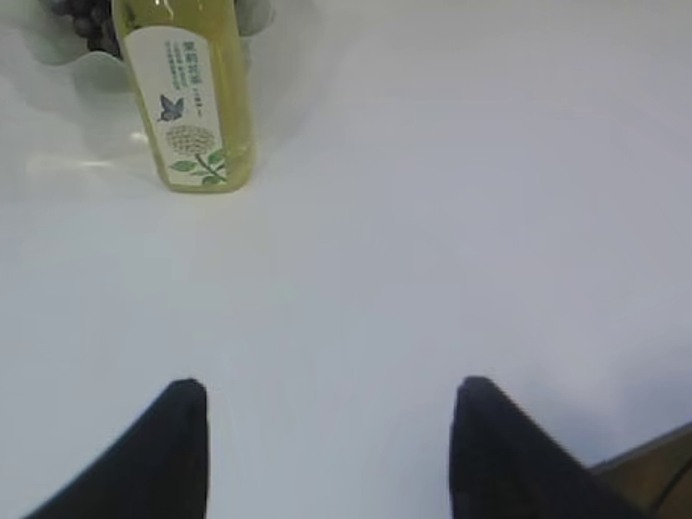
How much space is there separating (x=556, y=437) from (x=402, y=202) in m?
0.170

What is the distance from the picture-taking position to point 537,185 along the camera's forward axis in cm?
48.2

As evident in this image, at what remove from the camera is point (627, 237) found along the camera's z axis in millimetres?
455

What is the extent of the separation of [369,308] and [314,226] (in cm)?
6.9

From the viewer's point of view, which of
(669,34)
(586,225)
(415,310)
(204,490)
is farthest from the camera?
(669,34)

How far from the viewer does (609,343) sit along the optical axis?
16.21 inches

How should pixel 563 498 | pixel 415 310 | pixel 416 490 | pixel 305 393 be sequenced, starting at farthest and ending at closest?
pixel 415 310 → pixel 305 393 → pixel 416 490 → pixel 563 498

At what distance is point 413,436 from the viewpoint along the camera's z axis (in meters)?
0.380

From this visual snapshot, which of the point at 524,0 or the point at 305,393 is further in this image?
the point at 524,0

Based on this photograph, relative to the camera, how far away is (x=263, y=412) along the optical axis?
388mm

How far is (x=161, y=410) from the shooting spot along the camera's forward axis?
0.346 feet

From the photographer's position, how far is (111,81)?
1.716 ft

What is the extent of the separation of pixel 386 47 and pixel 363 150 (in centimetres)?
11.4

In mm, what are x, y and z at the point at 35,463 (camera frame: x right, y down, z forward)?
(-155, 102, 373)

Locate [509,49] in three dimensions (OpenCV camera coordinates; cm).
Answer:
(12.3, -15.9, 56.7)

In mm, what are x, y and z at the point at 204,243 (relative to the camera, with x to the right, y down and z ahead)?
(-87, -10, 456)

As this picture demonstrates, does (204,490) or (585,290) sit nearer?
(204,490)

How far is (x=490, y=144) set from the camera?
1.655 ft

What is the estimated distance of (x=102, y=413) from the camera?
0.388 meters

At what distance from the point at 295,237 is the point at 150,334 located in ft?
0.342

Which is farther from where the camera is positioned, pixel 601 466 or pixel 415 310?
pixel 415 310

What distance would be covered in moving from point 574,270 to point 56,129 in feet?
1.179

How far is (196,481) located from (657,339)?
35.8 cm
